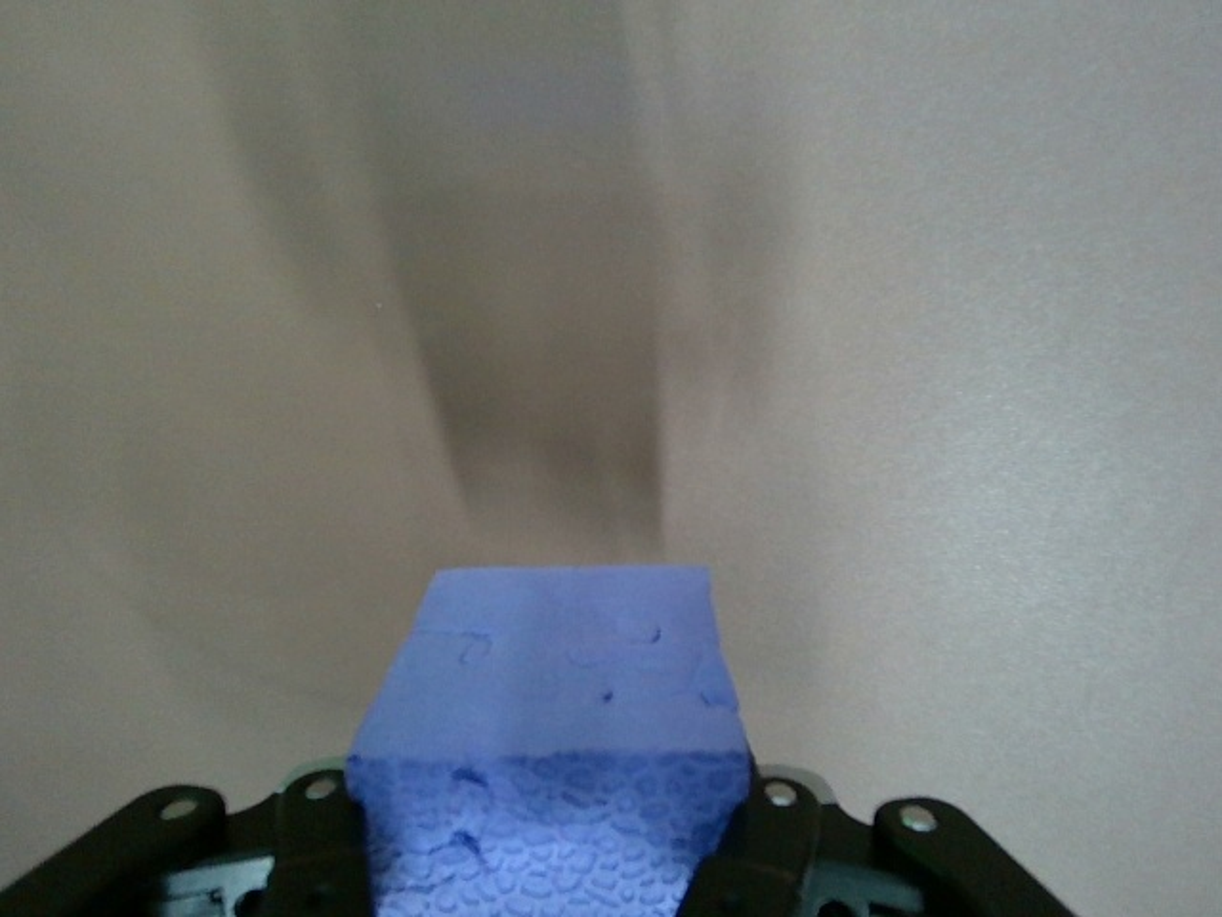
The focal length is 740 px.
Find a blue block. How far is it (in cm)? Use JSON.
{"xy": [548, 763], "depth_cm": 10.5}
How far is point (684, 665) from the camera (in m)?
0.12
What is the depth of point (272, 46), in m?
0.19
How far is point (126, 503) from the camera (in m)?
0.27
